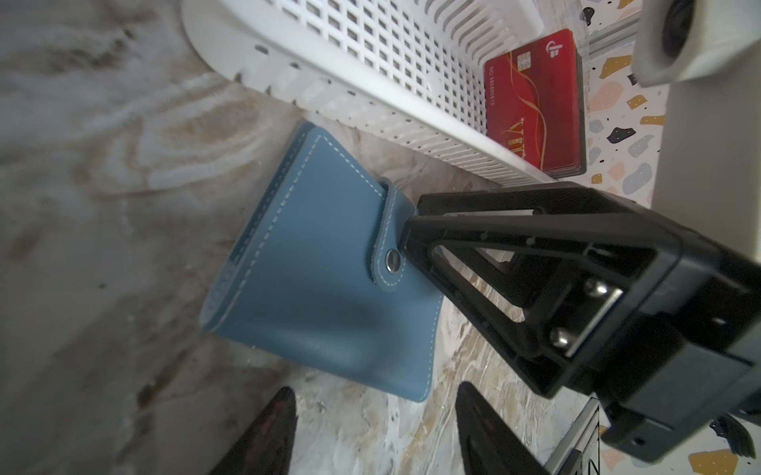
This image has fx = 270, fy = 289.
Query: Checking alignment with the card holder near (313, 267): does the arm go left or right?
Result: left
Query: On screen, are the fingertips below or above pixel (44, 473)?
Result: above
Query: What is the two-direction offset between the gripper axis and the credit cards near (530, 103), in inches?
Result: 4.5 in to the right, then 3.5 in up
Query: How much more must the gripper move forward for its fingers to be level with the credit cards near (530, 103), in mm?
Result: 153 mm
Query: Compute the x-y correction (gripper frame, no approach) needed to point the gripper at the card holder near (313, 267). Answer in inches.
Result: 0.8 in to the left, then 1.6 in up
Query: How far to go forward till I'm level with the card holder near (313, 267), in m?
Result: 0.018 m
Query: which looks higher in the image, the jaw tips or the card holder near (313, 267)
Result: the card holder near (313, 267)
